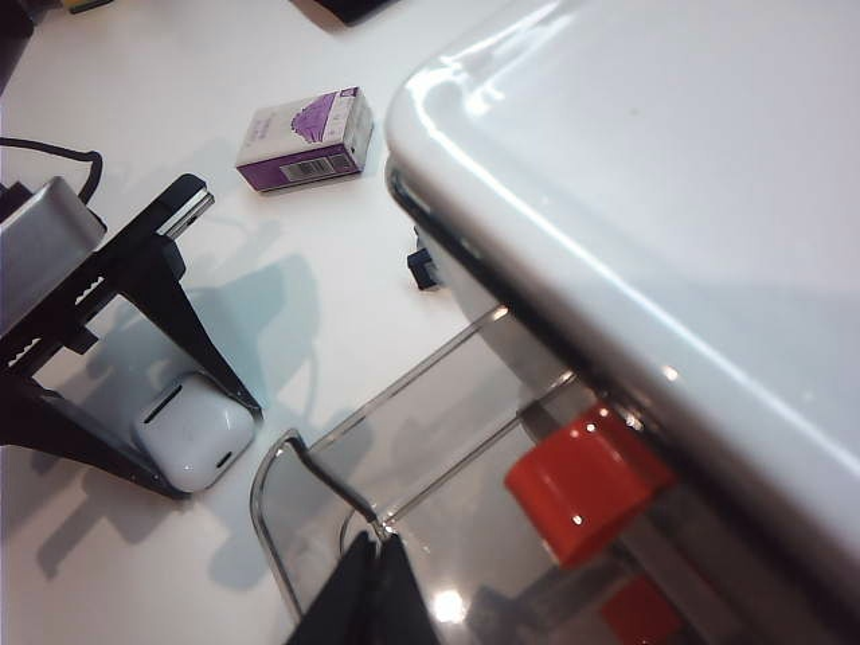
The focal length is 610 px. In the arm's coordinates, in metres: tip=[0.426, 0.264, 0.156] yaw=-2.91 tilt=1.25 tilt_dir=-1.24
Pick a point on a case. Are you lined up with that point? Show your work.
Case: at (195, 430)
Spot straight below the gripper: below the image
Error right in the image: about -0.133 m
Error up in the image: about 0.096 m
Image right, in the arm's axes = (cos(yaw), sin(yaw)) = (cos(-2.91), sin(-2.91)) = (-0.973, -0.230)
Image up, in the arm's axes = (-sin(yaw), cos(yaw)) = (0.230, -0.973)
Move = error right * image right + error up * image up = -0.133 * (-0.973, -0.230) + 0.096 * (0.230, -0.973) = (0.151, -0.063) m
Goal = tip + move = (0.426, 0.264) + (0.151, -0.063) = (0.577, 0.201) m
Length of the move = sqrt(0.151^2 + (-0.063)^2) = 0.164 m
Lined up (within 0.02 m)? 0.164 >= 0.02, so no
